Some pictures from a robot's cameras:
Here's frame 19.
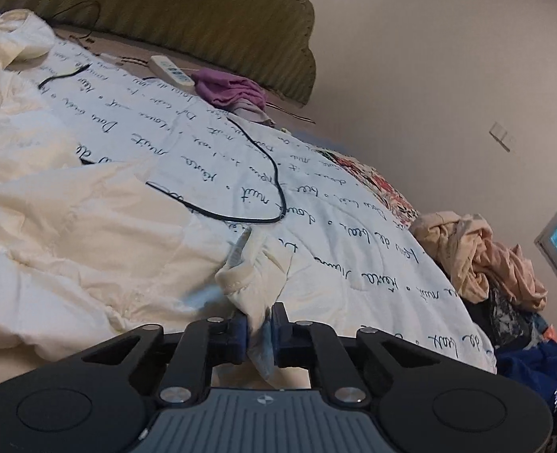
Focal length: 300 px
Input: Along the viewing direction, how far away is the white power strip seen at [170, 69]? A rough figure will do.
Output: 64 centimetres
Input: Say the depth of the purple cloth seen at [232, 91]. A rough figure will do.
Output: 70 centimetres
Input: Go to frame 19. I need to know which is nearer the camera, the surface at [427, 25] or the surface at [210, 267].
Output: The surface at [210, 267]
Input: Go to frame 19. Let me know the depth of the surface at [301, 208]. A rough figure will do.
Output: 34 centimetres
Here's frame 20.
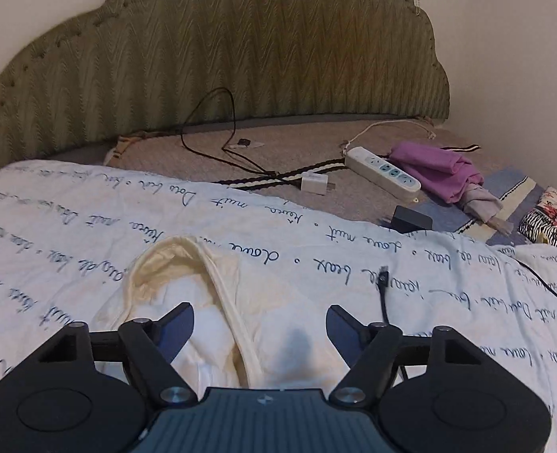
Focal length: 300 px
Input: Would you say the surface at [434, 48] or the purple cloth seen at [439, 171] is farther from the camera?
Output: The surface at [434, 48]
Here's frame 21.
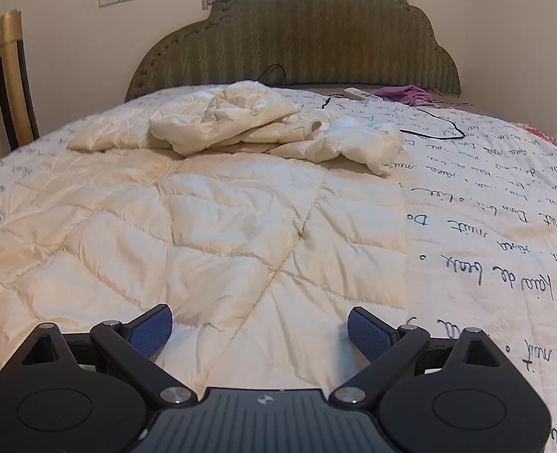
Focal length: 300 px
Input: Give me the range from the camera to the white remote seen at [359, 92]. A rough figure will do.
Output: 103 centimetres
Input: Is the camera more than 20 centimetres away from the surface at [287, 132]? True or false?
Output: True
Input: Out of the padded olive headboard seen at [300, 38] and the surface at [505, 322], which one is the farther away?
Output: The padded olive headboard seen at [300, 38]
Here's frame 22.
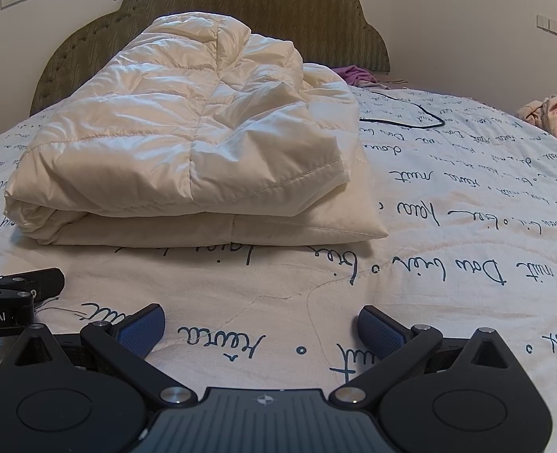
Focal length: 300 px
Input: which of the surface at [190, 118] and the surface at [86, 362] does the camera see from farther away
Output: The surface at [190, 118]
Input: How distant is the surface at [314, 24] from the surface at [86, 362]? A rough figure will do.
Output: 163 centimetres
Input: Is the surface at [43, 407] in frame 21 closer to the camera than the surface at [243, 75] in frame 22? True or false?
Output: True
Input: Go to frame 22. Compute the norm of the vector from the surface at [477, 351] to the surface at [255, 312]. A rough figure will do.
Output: 9 centimetres
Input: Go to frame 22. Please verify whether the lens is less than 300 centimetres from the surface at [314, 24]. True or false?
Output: True
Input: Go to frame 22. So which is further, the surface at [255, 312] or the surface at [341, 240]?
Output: The surface at [341, 240]
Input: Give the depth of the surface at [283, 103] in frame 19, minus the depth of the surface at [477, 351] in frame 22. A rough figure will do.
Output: 137 centimetres
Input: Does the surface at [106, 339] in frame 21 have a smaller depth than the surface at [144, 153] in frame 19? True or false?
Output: True
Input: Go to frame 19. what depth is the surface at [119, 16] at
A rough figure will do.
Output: 71 centimetres
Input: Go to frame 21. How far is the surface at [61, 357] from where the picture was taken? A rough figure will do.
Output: 6 centimetres
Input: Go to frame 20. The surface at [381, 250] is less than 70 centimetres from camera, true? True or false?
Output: True
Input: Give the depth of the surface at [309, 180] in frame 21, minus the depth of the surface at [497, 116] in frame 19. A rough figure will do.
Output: -98 centimetres
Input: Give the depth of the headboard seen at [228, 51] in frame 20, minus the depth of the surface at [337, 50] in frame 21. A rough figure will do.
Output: -64 centimetres
